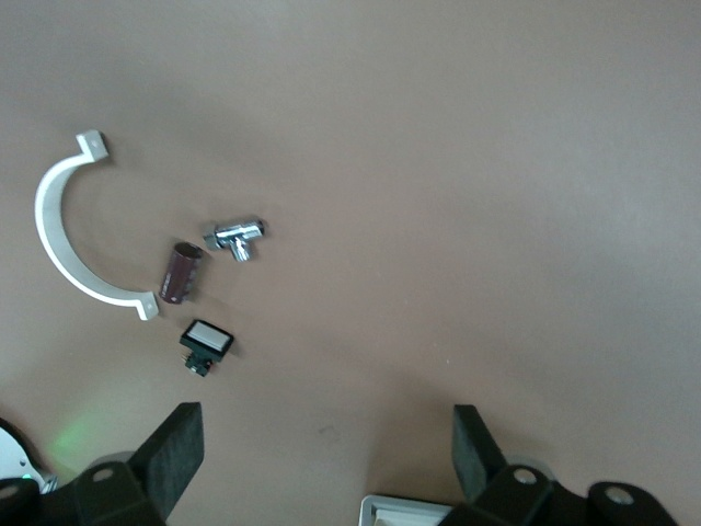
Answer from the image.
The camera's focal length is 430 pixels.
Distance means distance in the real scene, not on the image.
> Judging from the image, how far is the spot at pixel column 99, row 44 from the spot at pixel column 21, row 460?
55.5 centimeters
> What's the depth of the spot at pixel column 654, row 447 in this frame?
48.0 centimeters
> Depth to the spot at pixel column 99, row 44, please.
38.5 centimeters
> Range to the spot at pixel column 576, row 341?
44.3 centimeters
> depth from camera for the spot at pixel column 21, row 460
57.9 centimeters
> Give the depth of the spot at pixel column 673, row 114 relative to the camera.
35.7 centimeters
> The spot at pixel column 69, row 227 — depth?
45.7 centimeters
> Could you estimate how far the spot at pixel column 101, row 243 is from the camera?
46.0 centimeters
